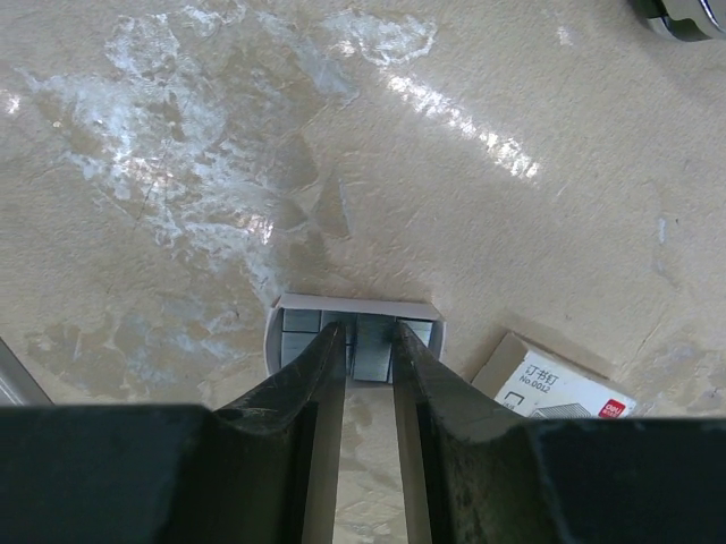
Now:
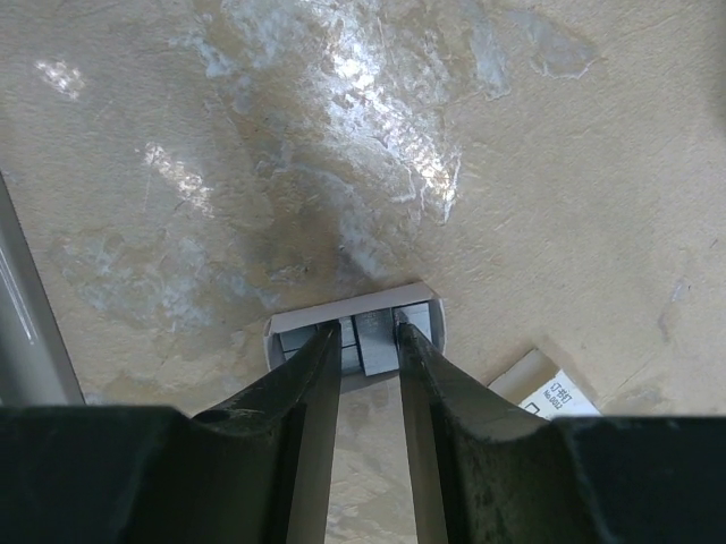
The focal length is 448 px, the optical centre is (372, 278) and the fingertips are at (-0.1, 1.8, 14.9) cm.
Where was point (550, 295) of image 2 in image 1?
[501, 274]
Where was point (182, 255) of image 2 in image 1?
[128, 329]
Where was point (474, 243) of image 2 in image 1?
[390, 245]
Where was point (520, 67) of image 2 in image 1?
[359, 67]
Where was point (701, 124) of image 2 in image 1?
[600, 45]
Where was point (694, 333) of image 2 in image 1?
[712, 269]
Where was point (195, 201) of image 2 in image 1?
[120, 282]
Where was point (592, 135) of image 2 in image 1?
[471, 101]
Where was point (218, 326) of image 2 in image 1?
[184, 382]
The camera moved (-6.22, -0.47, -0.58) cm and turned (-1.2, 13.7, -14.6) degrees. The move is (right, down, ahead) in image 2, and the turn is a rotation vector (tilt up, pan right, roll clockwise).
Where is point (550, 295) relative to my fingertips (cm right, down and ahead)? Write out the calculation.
In image 1: (501, 274)
Lens distortion: small
Without the rotation = (501, 274) rotated by (1.2, -13.7, 14.6) degrees = (390, 283)
Shift in x = 390 − 550 = -160 px
Pixels from centre = 390 − 372 = 18 px
Depth = (focal length × move right − pixels from centre × move ahead) ÷ shift = (448 × (-6.22) − 18 × (-0.58)) ÷ (-160) = (-2786.56 − (-10.44)) ÷ (-160) = -2776.12 ÷ (-160) = 17.4 cm
Right of the camera = (x − centre x) × depth ÷ focal length = (550 − 372) × 17.4 ÷ 448 = 6.9 cm
Down from the camera = (y − centre y) × depth ÷ focal length = (295 − 278) × 17.4 ÷ 448 = 0.7 cm
Offset = (right, down, depth) − fingertips = (6.9, 0.7, 17.4) − (-0.1, 1.8, 14.9) = (7.0, -1.1, 2.5) cm
Between the fingers? no
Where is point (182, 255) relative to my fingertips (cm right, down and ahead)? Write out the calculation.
In image 1: (128, 329)
Lens distortion: small
Without the rotation = (128, 329) rotated by (1.2, -13.7, 14.6) degrees = (-39, 238)
Shift in x = -39 − 182 = -221 px
Pixels from centre = -39 − 372 = -411 px
Depth = (focal length × move right − pixels from centre × move ahead) ÷ shift = (448 × (-6.22) − (-411) × (-0.58)) ÷ (-221) = (-2786.56 − 238.38) ÷ (-221) = -3024.94 ÷ (-221) = 13.7 cm
Right of the camera = (x − centre x) × depth ÷ focal length = (182 − 372) × 13.7 ÷ 448 = -5.8 cm
Down from the camera = (y − centre y) × depth ÷ focal length = (255 − 278) × 13.7 ÷ 448 = -0.7 cm
Offset = (right, down, depth) − fingertips = (-5.8, -0.7, 13.7) − (-0.1, 1.8, 14.9) = (-5.7, -2.5, -1.2) cm
Between the fingers? no
